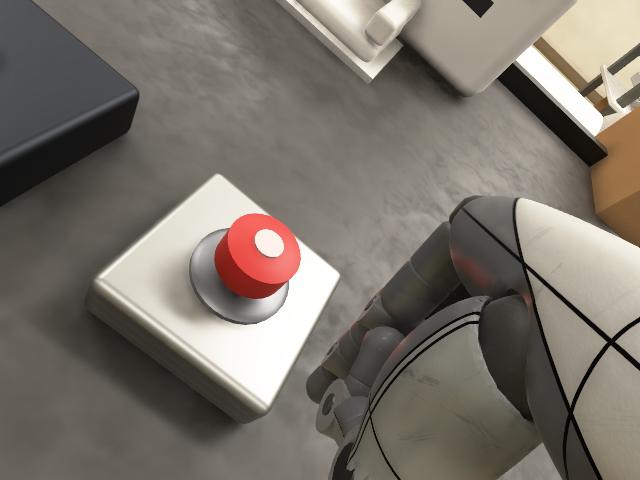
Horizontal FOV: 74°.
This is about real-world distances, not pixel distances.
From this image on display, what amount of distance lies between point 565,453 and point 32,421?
0.294 m

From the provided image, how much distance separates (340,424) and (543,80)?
9.663ft

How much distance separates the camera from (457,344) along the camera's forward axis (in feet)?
0.269

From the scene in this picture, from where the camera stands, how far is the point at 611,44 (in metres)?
5.175

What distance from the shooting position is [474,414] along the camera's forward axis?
78mm

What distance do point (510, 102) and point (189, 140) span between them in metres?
0.886

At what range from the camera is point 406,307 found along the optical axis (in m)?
0.148

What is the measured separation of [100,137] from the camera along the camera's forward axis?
0.350 m

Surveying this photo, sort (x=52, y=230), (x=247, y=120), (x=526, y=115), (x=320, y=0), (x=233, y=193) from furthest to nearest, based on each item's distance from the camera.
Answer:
(x=526, y=115)
(x=320, y=0)
(x=247, y=120)
(x=233, y=193)
(x=52, y=230)

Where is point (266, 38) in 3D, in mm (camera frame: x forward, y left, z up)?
(602, 76, 286)

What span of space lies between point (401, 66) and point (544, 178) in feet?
1.287

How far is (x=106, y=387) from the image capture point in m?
0.283

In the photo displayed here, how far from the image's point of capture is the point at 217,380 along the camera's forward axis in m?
0.283

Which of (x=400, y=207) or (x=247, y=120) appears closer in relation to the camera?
(x=247, y=120)

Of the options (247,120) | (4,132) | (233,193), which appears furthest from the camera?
(247,120)

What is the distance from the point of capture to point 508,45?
29.89 inches

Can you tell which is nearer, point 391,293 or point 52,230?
point 391,293

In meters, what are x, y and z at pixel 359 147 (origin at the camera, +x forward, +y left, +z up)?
(0.588, -0.055, 0.128)

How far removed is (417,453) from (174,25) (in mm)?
554

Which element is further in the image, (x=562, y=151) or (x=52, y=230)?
(x=562, y=151)

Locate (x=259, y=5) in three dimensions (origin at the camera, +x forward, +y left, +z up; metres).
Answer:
(0.637, 0.091, 0.352)

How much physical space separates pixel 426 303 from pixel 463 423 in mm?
69

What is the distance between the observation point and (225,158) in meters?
0.444
